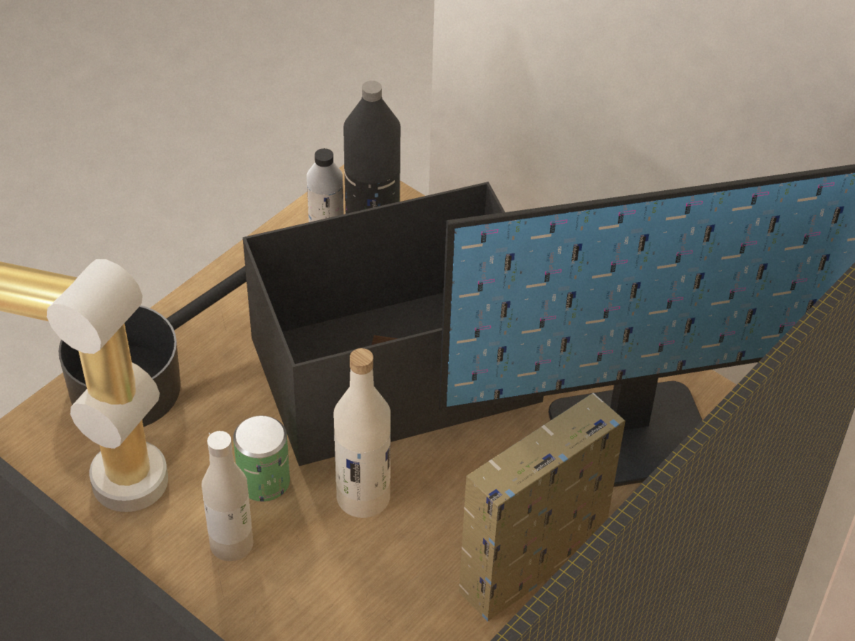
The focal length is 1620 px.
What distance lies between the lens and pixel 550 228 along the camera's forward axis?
6.589 ft

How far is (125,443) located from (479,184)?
65.1 cm

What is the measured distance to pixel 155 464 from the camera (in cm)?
228.3

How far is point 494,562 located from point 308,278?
0.591m

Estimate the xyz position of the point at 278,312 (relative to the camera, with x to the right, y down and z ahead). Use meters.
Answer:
(-0.228, -0.013, 2.465)

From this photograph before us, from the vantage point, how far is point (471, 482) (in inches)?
78.54

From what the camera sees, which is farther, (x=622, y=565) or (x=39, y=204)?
(x=39, y=204)

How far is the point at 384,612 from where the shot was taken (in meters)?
2.168

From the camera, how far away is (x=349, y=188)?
2.540 metres

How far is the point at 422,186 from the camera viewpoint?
13.073 ft

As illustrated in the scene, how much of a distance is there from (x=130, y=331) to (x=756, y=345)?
0.930 metres

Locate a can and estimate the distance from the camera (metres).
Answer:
(263,456), 2.207 metres

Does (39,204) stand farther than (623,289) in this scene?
Yes

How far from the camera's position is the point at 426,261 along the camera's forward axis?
2496 mm

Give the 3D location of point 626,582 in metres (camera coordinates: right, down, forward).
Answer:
(0.225, 0.296, 1.826)

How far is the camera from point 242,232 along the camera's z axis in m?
3.864

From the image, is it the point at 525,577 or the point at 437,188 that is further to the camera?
the point at 437,188

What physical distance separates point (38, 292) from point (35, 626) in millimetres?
711
